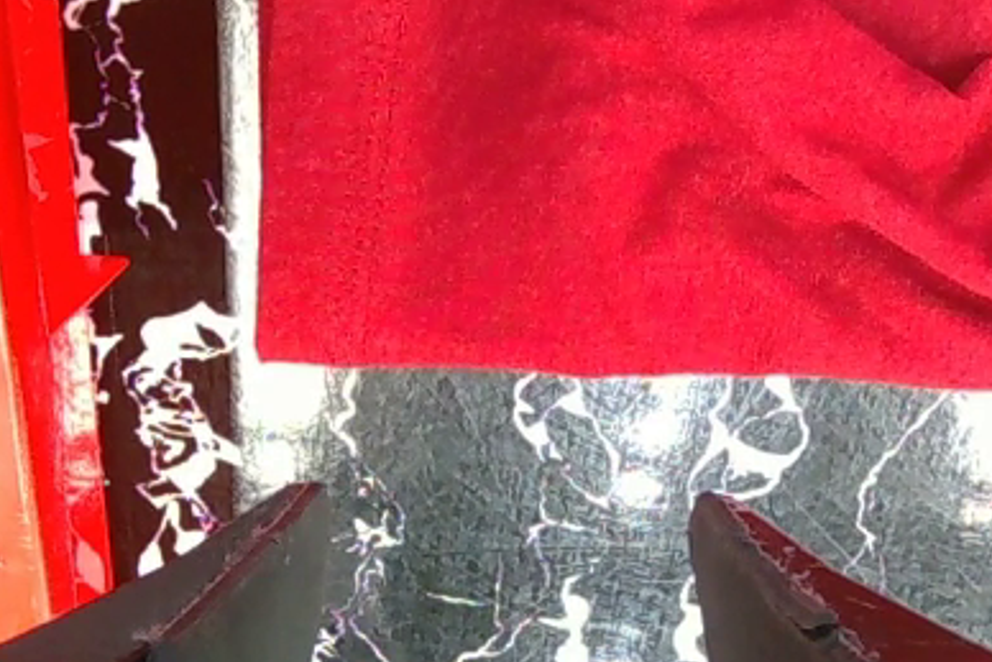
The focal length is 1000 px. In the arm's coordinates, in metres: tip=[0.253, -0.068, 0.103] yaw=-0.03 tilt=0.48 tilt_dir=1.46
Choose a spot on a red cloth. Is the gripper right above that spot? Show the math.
Red cloth: at (919, 72)
Where the gripper would land: (500, 337)
Offset right in the picture ≈ 0.083 m
Offset up in the picture ≈ 0.059 m
Picture right, in the arm's axes = (cos(yaw), sin(yaw)) = (cos(-0.03), sin(-0.03)) = (1.000, -0.030)
Picture up, in the arm's axes = (-sin(yaw), cos(yaw)) = (0.030, 1.000)
Move = offset right × picture right + offset up × picture up = 0.083 × (1.000, -0.030) + 0.059 × (0.030, 1.000) = (0.085, 0.057) m
Goal = tip + move = (0.253, -0.068) + (0.085, 0.057) = (0.338, -0.011) m
Length of the move = √(0.085² + 0.057²) = 0.102 m
Lined up (within 0.02 m)? 0.102 ≥ 0.02, so no
